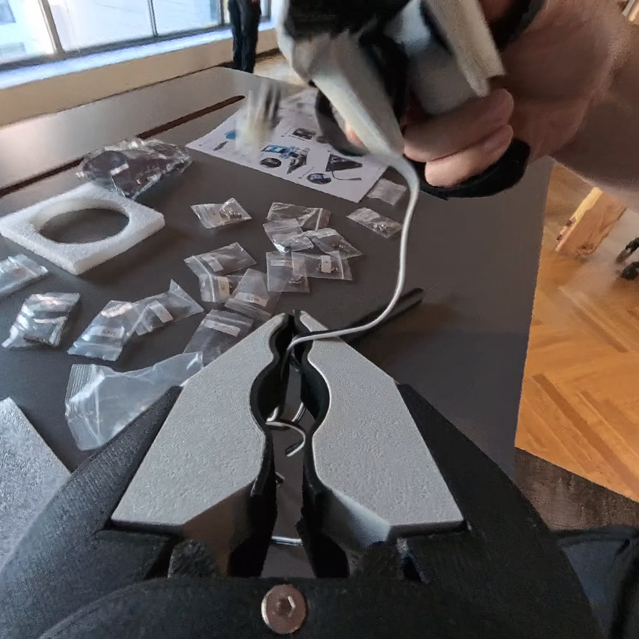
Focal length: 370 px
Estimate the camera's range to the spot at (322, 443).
0.08 m

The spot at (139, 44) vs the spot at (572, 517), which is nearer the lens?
the spot at (572, 517)

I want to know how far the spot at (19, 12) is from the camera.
2.99 m

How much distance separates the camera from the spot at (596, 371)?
1.88 m

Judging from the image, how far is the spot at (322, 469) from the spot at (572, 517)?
1.65 m

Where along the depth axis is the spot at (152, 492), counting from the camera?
0.07 m

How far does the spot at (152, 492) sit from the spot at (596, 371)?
2.27 m

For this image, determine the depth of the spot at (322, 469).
0.07 m

